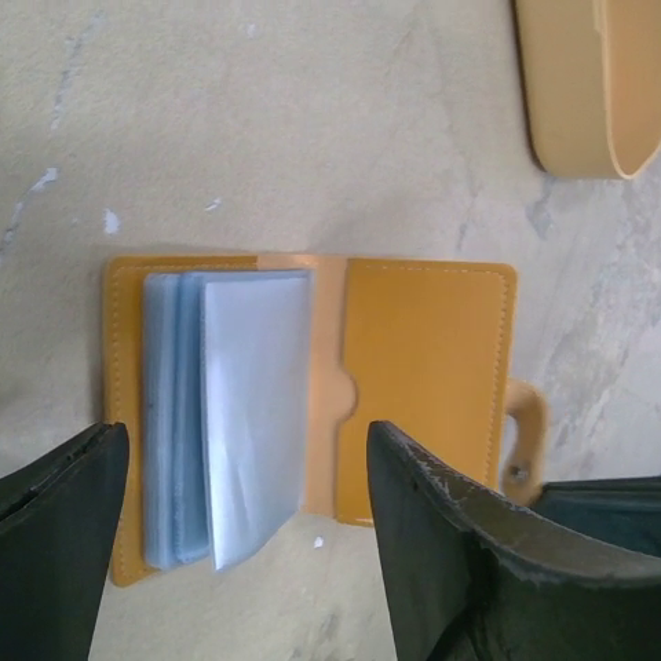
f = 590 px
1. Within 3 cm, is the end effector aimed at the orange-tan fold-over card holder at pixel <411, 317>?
nope
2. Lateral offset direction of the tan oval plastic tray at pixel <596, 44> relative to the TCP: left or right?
right
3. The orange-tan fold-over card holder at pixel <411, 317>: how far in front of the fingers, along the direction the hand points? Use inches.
2.5 in
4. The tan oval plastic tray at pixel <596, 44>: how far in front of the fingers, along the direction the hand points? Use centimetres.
19.8 cm
